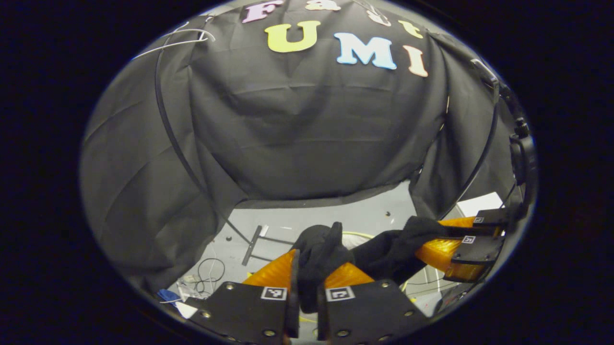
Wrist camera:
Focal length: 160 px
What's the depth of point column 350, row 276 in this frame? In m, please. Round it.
around 0.09 m
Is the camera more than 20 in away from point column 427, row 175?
yes
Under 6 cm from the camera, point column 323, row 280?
no
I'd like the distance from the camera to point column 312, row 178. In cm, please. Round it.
around 97 cm
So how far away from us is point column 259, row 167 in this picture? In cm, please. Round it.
around 92 cm
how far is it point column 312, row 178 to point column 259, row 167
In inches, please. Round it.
around 13 in
